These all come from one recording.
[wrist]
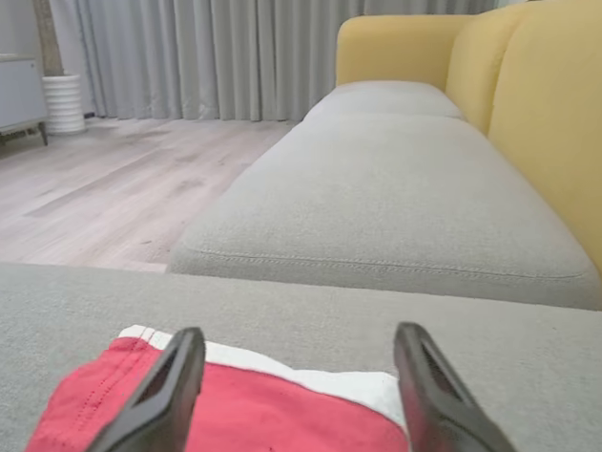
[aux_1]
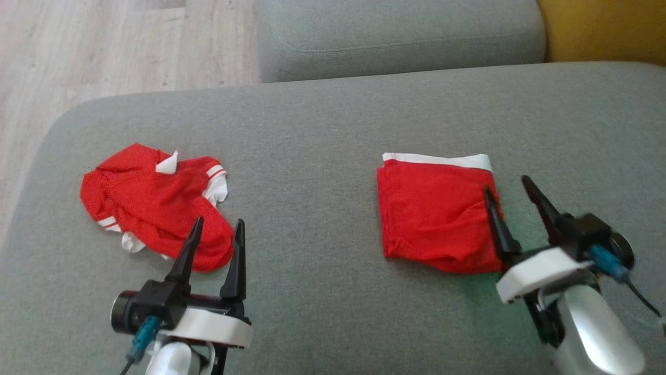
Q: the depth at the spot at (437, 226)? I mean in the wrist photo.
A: The camera is 0.62m from the spot at (437, 226).
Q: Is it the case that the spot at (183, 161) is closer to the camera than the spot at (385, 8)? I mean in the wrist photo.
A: Yes.
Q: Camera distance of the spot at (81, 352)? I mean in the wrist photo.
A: 0.31m, roughly.
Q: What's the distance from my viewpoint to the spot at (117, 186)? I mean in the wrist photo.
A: It's 2.09m away.
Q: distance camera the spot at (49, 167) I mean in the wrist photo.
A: 2.43m, roughly.
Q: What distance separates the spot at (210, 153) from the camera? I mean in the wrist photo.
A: 2.71m.
